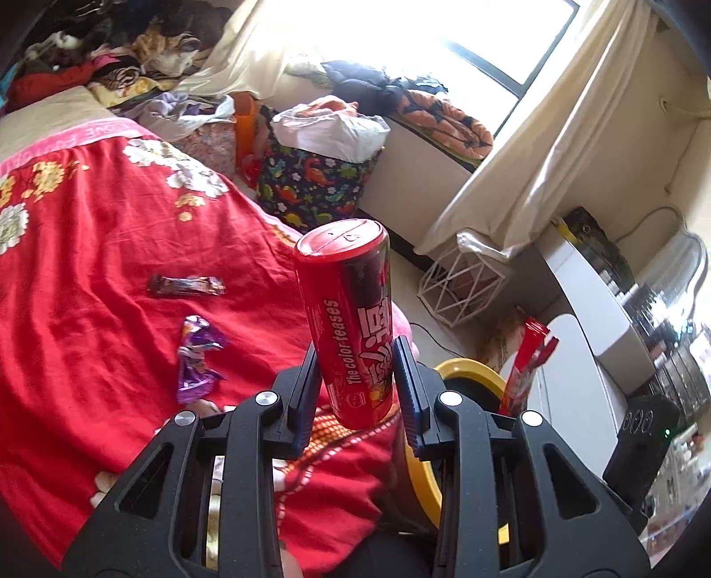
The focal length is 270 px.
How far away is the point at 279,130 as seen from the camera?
972 millimetres

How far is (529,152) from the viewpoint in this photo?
0.966 metres

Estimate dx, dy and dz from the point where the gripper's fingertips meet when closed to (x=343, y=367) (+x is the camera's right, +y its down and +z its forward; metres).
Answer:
(-0.004, -0.005, -0.036)

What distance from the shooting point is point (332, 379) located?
10.0cm

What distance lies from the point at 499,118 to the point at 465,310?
1431 mm

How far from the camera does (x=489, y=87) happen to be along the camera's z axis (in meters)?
1.448

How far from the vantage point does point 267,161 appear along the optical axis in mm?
1137

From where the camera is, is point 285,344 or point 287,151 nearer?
point 285,344

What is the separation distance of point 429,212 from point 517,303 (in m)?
0.740

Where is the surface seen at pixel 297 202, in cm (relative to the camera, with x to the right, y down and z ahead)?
(-26.0, -36.3, 117.4)

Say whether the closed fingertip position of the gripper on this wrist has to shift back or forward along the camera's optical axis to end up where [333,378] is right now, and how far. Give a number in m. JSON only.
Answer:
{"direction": "back", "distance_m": 0.031}

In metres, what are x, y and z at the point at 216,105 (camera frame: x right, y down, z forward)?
(-0.685, -0.877, 1.017)

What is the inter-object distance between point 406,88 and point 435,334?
129.9 cm

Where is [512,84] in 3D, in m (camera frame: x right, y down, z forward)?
(1.157, -1.460, 1.365)

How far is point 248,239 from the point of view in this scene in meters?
0.314

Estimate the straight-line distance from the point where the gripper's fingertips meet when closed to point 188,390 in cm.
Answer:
13.9

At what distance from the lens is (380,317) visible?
90mm

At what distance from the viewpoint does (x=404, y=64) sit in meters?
1.279

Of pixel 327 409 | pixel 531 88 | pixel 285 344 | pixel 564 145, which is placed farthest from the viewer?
pixel 531 88

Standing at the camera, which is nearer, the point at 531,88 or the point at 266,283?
the point at 266,283

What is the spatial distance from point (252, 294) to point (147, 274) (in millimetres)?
121

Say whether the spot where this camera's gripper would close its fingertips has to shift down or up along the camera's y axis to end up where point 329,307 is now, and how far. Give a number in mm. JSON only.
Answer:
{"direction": "up", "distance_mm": 27}

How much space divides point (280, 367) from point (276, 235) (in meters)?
0.189

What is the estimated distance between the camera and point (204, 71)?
1.006m

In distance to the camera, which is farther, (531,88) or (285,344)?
(531,88)

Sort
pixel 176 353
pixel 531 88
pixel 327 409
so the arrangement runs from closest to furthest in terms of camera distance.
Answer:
pixel 176 353, pixel 327 409, pixel 531 88

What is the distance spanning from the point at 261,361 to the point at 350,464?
126mm
